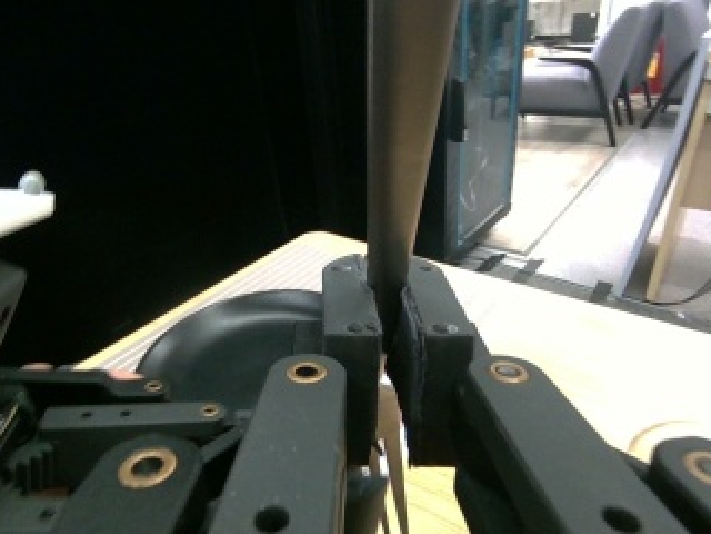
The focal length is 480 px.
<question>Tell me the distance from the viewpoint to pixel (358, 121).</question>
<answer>around 4.9 ft</answer>
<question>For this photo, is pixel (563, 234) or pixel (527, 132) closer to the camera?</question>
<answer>pixel (563, 234)</answer>
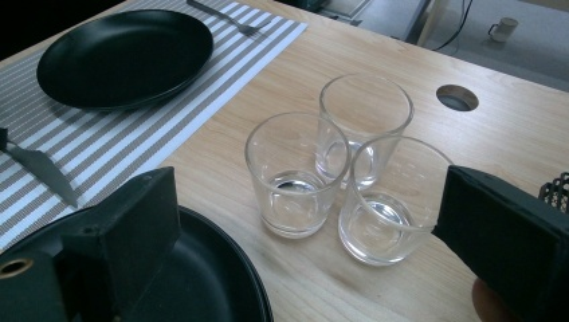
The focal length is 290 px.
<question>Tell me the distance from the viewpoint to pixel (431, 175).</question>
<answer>around 0.7 ft</answer>
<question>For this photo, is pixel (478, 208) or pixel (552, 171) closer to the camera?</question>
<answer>pixel (478, 208)</answer>
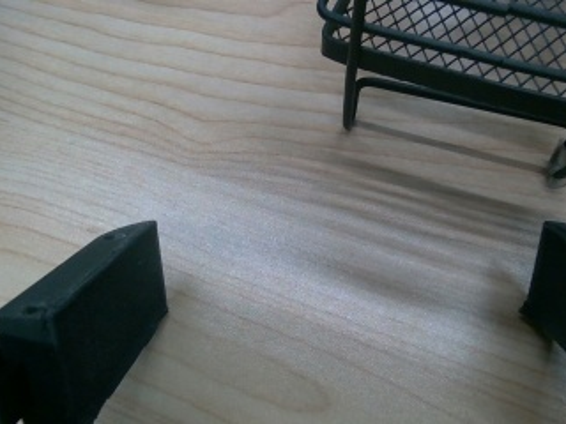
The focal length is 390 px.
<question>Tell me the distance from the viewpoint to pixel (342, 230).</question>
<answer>around 0.3 ft</answer>
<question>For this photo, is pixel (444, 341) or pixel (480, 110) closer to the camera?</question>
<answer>pixel (444, 341)</answer>
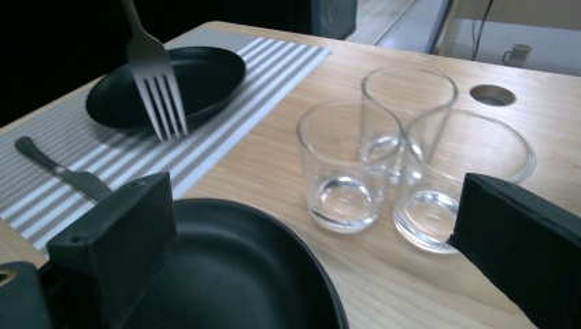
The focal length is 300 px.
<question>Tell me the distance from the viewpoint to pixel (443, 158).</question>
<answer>around 0.8 ft</answer>
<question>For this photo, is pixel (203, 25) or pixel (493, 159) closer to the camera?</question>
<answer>pixel (493, 159)</answer>
